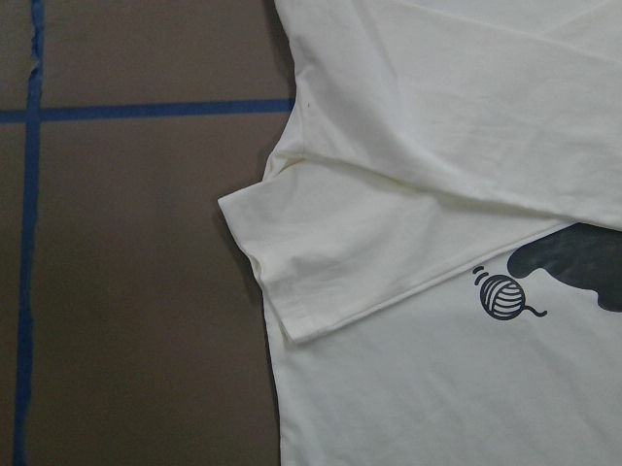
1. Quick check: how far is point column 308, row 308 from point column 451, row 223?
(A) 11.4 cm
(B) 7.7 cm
A
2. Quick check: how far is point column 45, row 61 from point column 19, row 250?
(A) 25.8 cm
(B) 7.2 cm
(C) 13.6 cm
C
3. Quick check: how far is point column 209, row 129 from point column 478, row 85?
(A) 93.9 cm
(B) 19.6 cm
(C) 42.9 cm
B
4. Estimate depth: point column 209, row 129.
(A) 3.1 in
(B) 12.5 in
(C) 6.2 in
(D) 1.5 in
B
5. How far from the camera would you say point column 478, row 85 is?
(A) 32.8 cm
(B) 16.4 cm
A
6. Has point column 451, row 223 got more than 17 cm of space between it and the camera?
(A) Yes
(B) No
A
